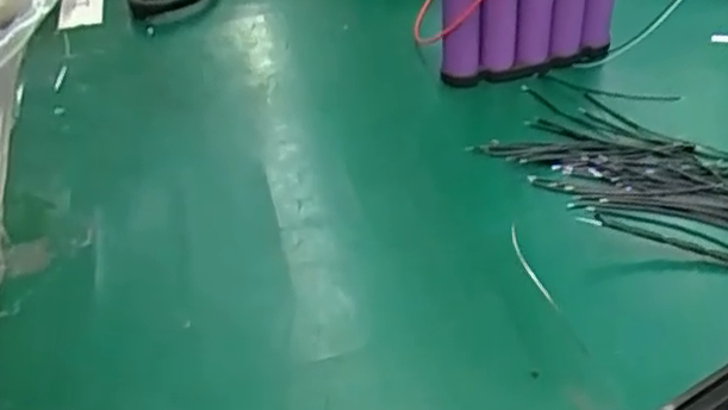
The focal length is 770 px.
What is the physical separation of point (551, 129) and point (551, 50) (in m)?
0.06

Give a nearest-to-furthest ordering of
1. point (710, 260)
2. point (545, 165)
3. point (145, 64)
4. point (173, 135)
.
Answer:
point (710, 260) → point (545, 165) → point (173, 135) → point (145, 64)

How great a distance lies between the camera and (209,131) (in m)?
0.44

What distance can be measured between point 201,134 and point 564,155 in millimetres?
197

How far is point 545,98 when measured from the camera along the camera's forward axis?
0.44 meters

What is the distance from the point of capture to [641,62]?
0.44 metres

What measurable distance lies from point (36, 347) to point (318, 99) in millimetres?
196

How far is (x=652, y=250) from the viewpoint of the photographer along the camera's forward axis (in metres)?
0.35

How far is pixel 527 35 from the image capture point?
435 millimetres

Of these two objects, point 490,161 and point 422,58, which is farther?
point 422,58

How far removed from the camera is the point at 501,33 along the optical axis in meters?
0.43

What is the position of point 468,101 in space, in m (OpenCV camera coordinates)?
(0.061, -0.060, 0.439)

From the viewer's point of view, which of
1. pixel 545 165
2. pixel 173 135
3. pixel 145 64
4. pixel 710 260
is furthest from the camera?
pixel 145 64

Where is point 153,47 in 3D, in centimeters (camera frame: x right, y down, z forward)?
(-13.4, -10.2, 51.3)

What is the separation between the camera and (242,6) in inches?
20.56

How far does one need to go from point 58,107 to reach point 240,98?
98mm

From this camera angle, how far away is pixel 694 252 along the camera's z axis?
0.34 meters

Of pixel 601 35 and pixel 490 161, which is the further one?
pixel 601 35

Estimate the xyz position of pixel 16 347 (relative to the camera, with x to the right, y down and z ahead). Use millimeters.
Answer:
(-140, 57, 337)

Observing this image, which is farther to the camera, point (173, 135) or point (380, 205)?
point (173, 135)

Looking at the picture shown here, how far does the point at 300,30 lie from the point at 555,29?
17.3cm

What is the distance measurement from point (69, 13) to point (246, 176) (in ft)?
0.75

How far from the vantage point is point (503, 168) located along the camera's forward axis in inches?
15.42
